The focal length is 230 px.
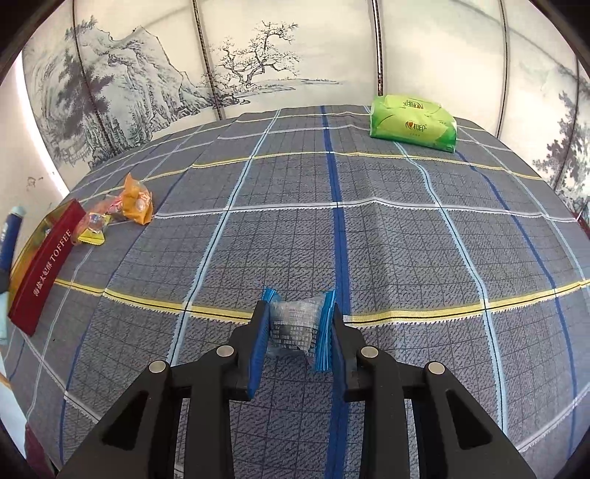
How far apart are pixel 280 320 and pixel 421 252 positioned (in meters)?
0.115

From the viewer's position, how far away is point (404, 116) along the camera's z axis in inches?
10.11

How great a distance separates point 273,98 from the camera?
0.559 metres

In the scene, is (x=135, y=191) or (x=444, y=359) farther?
(x=135, y=191)

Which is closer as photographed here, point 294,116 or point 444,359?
point 444,359

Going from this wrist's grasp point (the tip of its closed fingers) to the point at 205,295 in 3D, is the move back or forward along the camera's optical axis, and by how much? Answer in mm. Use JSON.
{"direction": "forward", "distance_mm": 20}

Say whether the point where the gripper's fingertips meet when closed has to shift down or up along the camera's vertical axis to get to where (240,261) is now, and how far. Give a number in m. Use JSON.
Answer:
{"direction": "up", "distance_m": 0.027}

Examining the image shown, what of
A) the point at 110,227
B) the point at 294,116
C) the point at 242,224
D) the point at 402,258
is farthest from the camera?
the point at 294,116

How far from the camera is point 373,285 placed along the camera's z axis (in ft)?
0.454

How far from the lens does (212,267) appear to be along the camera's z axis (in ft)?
0.544

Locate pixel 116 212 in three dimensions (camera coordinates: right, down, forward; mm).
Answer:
(-234, -49, 224)

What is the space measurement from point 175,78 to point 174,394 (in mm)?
806

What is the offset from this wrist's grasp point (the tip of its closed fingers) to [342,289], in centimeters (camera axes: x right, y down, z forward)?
(2.8, -1.1, 1.2)

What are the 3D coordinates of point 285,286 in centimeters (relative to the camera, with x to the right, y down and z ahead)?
(-0.7, 2.4, 14.8)

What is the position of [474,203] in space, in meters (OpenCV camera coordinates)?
(0.190, -0.050, 0.183)

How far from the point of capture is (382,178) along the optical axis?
22.0cm

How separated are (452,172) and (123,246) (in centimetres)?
40.4

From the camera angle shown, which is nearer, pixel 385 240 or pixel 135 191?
pixel 385 240

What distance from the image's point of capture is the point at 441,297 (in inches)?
4.88

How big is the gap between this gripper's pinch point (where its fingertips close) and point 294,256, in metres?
0.047

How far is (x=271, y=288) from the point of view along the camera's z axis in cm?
14.8

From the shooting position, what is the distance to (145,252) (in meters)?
0.190

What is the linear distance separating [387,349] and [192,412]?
101 mm

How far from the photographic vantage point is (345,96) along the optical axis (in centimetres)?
53.4

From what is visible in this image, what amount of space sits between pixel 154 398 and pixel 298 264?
0.406 feet

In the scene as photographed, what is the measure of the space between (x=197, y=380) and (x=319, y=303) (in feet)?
0.226

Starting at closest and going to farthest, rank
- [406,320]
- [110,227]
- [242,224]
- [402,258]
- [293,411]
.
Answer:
[293,411], [406,320], [402,258], [242,224], [110,227]
